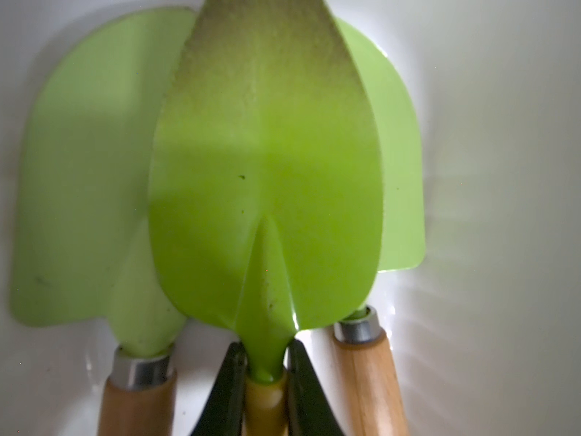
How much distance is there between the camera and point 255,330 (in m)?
0.074

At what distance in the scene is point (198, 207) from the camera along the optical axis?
0.068 metres

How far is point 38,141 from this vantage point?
0.194 feet

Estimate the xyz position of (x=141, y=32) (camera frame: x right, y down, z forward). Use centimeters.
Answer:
(-4.2, -4.9, 6.4)

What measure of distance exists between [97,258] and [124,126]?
0.037 metres

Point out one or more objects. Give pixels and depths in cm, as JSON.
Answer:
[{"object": "yellow-handled shovel", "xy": [265, 189], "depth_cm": 7.0}]

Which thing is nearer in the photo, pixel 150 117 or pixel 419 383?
pixel 150 117

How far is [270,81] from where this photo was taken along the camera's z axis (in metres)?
0.065

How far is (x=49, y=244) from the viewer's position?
6.3 cm

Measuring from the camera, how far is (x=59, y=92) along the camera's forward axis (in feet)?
0.195

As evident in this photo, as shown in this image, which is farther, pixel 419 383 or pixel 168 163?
pixel 419 383

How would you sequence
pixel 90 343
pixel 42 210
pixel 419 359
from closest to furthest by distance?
pixel 42 210, pixel 90 343, pixel 419 359

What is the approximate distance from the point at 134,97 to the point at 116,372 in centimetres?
8.0

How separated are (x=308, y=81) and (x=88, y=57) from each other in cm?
6.0

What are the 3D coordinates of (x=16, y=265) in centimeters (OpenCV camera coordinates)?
(-7.7, 1.3, 6.1)

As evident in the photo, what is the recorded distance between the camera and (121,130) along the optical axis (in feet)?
0.212

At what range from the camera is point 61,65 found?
0.194ft

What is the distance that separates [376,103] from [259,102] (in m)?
0.045
